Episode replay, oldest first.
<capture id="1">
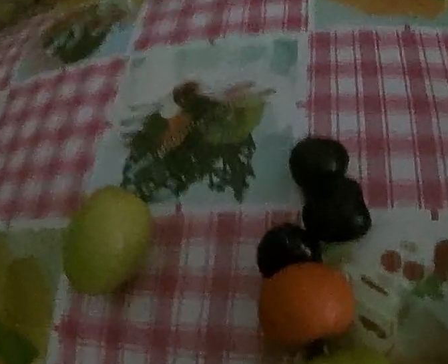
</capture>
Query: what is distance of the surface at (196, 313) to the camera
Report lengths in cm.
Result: about 17.8 cm
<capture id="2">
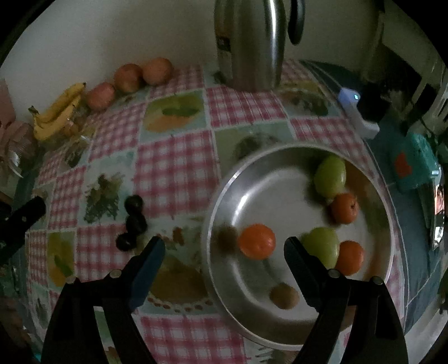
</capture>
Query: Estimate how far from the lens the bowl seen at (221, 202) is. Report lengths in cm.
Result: about 17.1 cm
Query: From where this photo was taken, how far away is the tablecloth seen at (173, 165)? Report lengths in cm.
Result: about 22.8 cm
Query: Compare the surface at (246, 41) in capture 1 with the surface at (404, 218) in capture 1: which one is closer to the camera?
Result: the surface at (404, 218) in capture 1
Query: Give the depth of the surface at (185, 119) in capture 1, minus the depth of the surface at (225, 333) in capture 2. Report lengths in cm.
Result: 9.3 cm
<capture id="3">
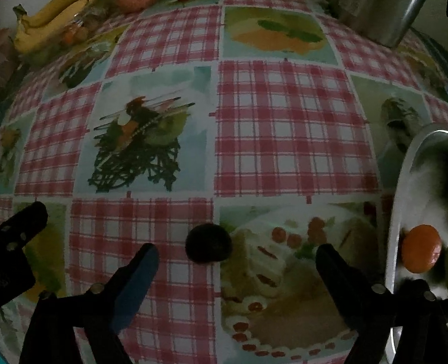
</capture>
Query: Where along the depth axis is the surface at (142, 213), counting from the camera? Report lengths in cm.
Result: about 13.3 cm
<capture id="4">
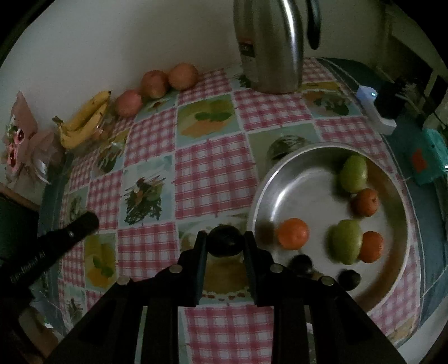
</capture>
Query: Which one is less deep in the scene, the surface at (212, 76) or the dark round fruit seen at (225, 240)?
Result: the dark round fruit seen at (225, 240)
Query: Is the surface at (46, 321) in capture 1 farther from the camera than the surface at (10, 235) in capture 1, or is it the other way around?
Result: the surface at (10, 235) in capture 1
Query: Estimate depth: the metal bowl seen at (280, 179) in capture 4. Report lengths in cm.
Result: about 20.4 cm
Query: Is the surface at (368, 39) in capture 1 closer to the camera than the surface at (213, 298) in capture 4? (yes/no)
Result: no
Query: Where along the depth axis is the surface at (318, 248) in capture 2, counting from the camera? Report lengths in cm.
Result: about 14.2 cm
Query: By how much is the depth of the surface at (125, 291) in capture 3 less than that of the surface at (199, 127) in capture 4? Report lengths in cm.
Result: 22.2 cm
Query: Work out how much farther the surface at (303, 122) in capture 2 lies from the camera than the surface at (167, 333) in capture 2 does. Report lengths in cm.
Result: about 9.6 cm
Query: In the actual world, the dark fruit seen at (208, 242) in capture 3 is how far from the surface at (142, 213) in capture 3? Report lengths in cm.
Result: about 5.6 cm
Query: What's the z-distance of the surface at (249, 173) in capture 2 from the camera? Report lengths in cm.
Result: about 18.8 cm
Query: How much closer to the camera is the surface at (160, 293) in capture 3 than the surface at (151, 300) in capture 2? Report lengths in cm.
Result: 4.5 cm
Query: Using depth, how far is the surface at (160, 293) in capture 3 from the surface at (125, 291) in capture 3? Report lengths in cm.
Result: about 5.3 cm
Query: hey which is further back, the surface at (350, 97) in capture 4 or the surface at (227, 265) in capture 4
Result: the surface at (350, 97) in capture 4
